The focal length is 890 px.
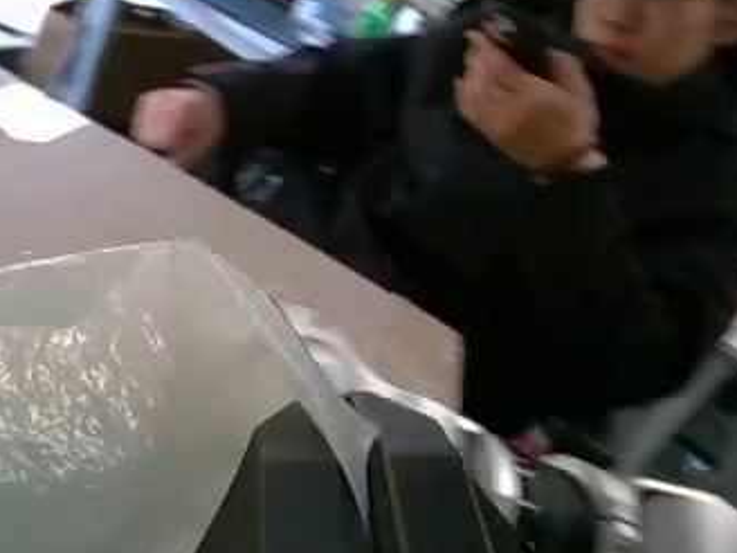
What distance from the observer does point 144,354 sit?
107mm

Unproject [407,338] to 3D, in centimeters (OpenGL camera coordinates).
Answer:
(2.9, -4.9, -71.2)

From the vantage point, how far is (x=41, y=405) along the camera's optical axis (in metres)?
0.103

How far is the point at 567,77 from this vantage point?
2.759 ft

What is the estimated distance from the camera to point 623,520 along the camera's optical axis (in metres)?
0.308

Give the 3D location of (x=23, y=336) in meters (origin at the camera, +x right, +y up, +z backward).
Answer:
(-0.044, -0.007, -0.108)

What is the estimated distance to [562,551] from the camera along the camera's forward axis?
29.4 cm

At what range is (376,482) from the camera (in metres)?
0.075

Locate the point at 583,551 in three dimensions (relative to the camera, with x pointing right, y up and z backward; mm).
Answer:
(70, -90, -295)

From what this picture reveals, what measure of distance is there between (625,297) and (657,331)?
62 mm

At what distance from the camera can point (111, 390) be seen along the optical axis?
105mm

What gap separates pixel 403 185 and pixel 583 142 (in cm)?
19.9

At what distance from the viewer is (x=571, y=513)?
0.979 feet

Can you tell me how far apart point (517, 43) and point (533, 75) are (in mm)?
34

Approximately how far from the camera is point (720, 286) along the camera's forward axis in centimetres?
97.7

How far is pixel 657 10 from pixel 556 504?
0.807 meters
